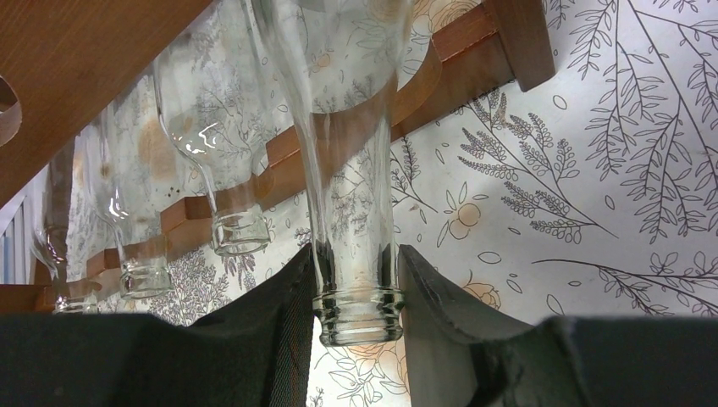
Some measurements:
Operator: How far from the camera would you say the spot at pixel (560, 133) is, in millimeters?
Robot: about 154mm
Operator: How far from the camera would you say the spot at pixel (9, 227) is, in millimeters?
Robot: about 514mm
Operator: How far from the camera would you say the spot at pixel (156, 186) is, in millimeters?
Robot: about 309mm
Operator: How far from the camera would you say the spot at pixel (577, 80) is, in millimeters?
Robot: about 154mm
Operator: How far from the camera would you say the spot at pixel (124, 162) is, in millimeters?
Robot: about 348mm
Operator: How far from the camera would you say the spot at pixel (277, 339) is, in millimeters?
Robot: about 78mm
